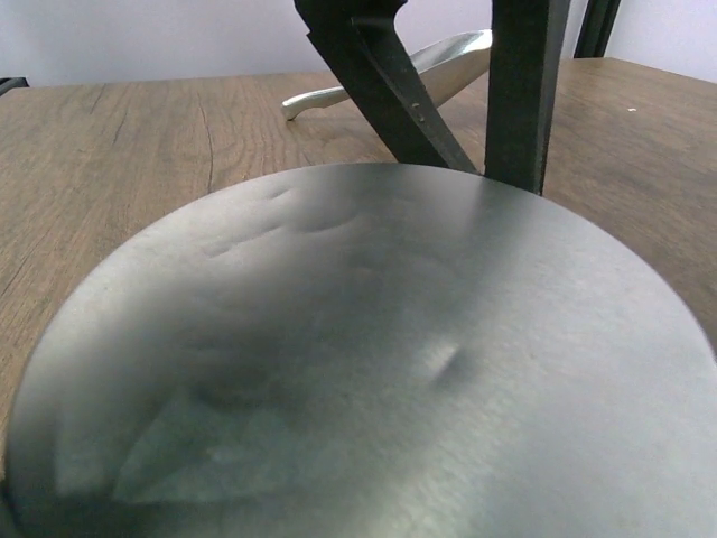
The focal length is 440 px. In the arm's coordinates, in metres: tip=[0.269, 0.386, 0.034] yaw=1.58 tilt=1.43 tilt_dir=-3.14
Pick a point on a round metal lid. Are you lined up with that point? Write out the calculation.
Round metal lid: pixel (344, 350)
Where the gripper would land if lowered straight down: (363, 426)
Offset right in the picture ≈ -0.004 m
Offset up in the picture ≈ -0.023 m (measured parallel to the ground, though from here the point appears above the landing spot)
Picture right, in the arm's axes = (cos(yaw), sin(yaw)) = (cos(1.58), sin(1.58)) = (-0.009, 1.000)
Picture up, in the arm's axes = (-sin(yaw), cos(yaw)) = (-1.000, -0.009)
Move = offset right × picture right + offset up × picture up = -0.004 × (-0.009, 1.000) + (-0.023) × (-1.000, -0.009) = (0.023, -0.004) m
Goal = tip + move = (0.269, 0.386) + (0.023, -0.004) = (0.292, 0.382) m
Distance to move = √(0.023² + (-0.004)²) = 0.023 m
Lined up (within 0.02 m)? 0.023 ≥ 0.02, so no
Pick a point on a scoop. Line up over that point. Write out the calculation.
Scoop: pixel (449, 64)
Where the gripper would land if lowered straight down: (363, 426)
Offset right in the picture ≈ 0.057 m
Offset up in the picture ≈ 0.259 m
Picture right, in the arm's axes = (cos(yaw), sin(yaw)) = (cos(1.58), sin(1.58)) = (-0.009, 1.000)
Picture up, in the arm's axes = (-sin(yaw), cos(yaw)) = (-1.000, -0.009)
Move = offset right × picture right + offset up × picture up = 0.057 × (-0.009, 1.000) + 0.259 × (-1.000, -0.009) = (-0.260, 0.055) m
Goal = tip + move = (0.269, 0.386) + (-0.260, 0.055) = (0.009, 0.441) m
Distance to move = √((-0.260)² + 0.055²) = 0.266 m
Lined up already (within 0.02 m)? 0.266 ≥ 0.02, so no
